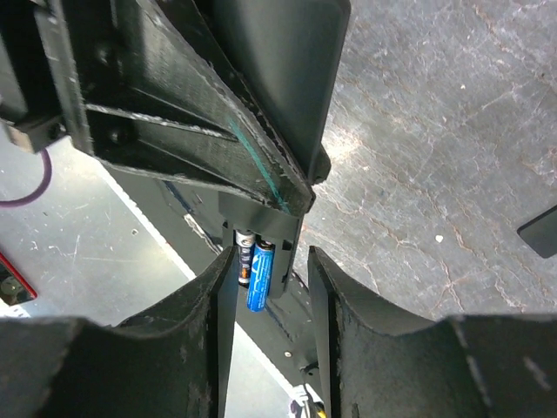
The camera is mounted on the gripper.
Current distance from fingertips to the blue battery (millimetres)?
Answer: 13 millimeters
